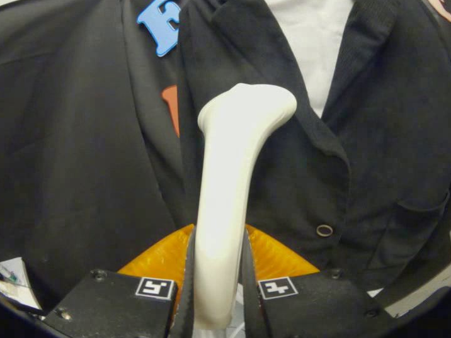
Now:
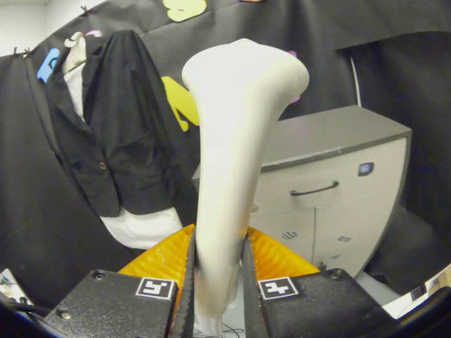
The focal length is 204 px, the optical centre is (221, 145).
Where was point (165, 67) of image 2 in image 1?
hidden
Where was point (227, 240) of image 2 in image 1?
moved
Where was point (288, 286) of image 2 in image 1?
on the gripper
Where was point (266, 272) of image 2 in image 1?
on the gripper
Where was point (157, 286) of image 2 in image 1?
on the gripper
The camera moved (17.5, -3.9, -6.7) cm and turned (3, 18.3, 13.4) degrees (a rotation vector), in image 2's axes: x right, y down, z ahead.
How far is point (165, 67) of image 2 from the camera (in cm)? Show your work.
Match in image 1: hidden, so can't triangulate
Estimated depth ≈ 64.3 cm
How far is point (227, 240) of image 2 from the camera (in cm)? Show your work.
Match in image 1: it moved, so can't triangulate
Estimated depth ≈ 10.5 cm
